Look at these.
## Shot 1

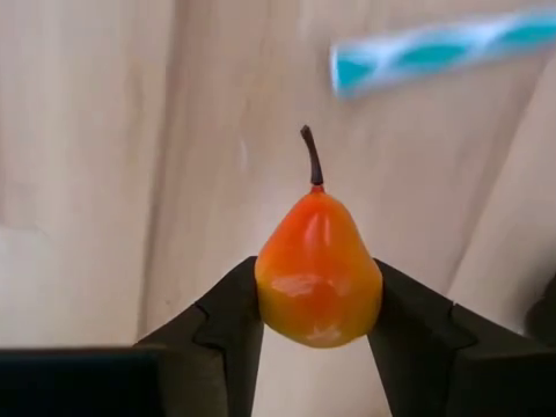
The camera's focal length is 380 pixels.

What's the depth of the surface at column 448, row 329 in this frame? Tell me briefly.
I'd say 65 mm.
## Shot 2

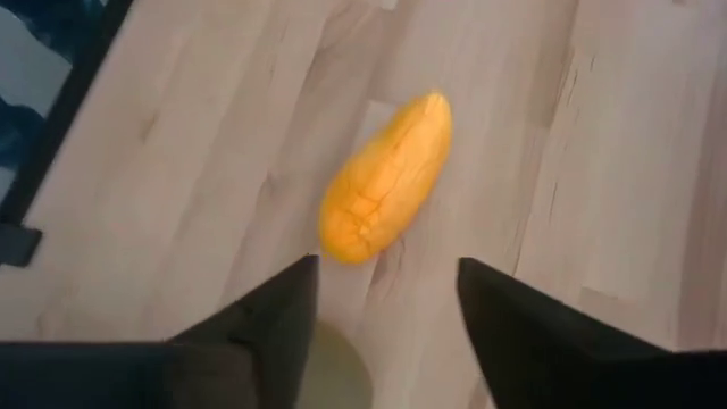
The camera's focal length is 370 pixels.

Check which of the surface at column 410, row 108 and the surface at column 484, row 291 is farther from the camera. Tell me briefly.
The surface at column 410, row 108, I'd say.
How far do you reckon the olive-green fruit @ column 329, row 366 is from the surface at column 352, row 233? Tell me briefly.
93 mm
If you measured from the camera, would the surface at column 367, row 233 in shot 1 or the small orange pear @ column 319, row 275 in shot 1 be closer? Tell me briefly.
The nearer one is the small orange pear @ column 319, row 275 in shot 1.
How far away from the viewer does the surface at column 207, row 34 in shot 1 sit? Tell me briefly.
135 mm, roughly.
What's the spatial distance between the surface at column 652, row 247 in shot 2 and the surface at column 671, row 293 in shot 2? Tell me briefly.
I'd say 33 mm.
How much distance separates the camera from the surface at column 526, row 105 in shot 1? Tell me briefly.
The depth is 142 mm.
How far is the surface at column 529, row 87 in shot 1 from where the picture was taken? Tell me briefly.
That's 139 mm.
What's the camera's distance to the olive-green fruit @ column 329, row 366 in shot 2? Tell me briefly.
Close to 235 mm.
